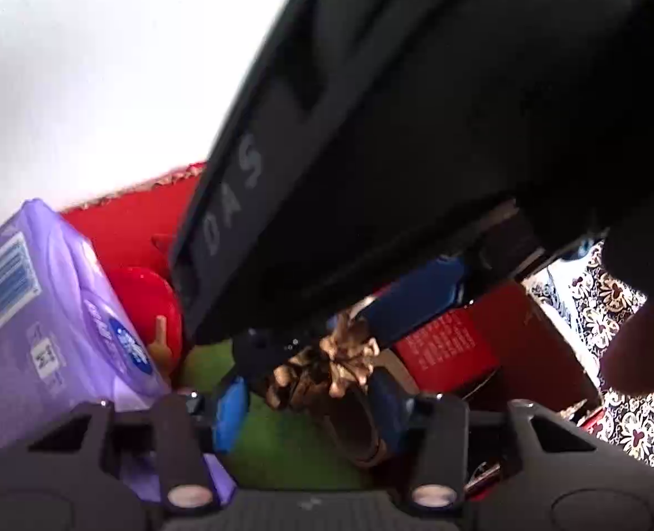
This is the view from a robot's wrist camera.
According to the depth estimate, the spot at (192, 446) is 0.075 m from the camera.
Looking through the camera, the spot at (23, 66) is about 0.232 m away.
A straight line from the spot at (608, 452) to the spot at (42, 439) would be 0.118 m long.
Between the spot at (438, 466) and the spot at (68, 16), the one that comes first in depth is the spot at (438, 466).
